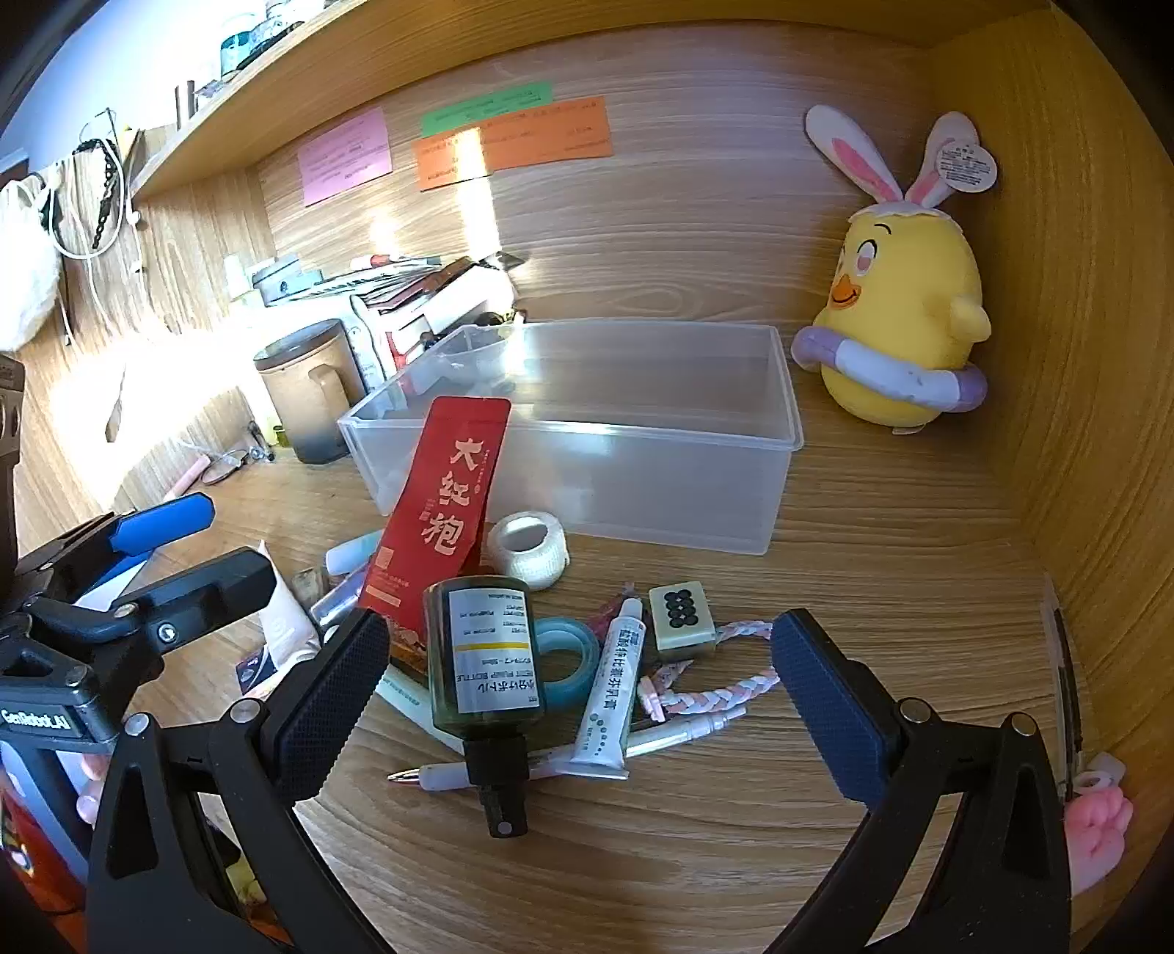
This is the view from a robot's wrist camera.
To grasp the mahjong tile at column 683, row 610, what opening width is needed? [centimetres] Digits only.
2.5

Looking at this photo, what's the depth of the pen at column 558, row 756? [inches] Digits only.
5.8

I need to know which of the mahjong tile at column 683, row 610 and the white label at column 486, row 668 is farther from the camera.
mahjong tile

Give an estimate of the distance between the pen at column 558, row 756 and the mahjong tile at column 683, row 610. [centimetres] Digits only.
8.1

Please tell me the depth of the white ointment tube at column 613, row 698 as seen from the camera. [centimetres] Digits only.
15.5

